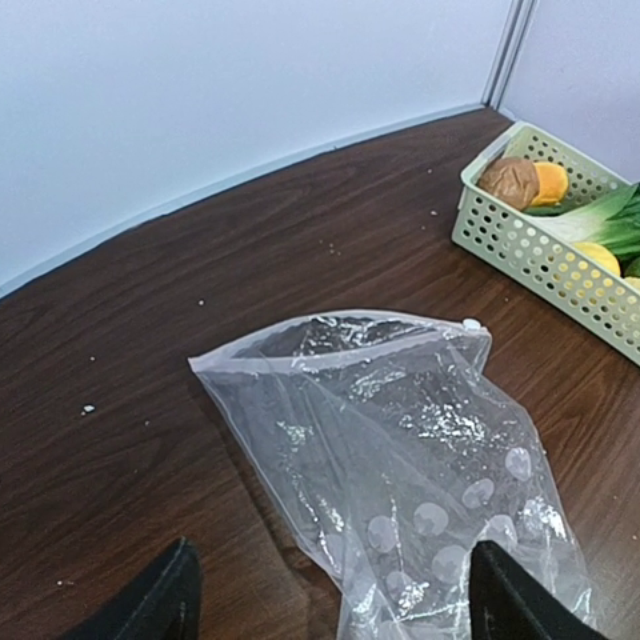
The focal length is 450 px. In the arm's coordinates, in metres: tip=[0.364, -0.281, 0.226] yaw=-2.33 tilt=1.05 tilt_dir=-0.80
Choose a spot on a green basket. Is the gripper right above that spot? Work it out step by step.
Green basket: at (492, 230)
Going straight down, the gripper lands at: (307, 598)
Error right in the picture ≈ 0.172 m
Error up in the picture ≈ 0.320 m
Picture right, in the arm's axes = (cos(yaw), sin(yaw)) = (cos(-2.33), sin(-2.33)) = (-0.688, -0.725)
Picture up, in the arm's axes = (-sin(yaw), cos(yaw)) = (0.725, -0.688)
Move = error right · picture right + error up · picture up = 0.172 · (-0.688, -0.725) + 0.320 · (0.725, -0.688) = (0.114, -0.345) m
Goal = tip + move = (0.364, -0.281) + (0.114, -0.345) = (0.478, -0.626) m
Length of the move = √(0.114² + (-0.345)²) = 0.363 m
Lined up (within 0.02 m)? 0.363 ≥ 0.02, so no
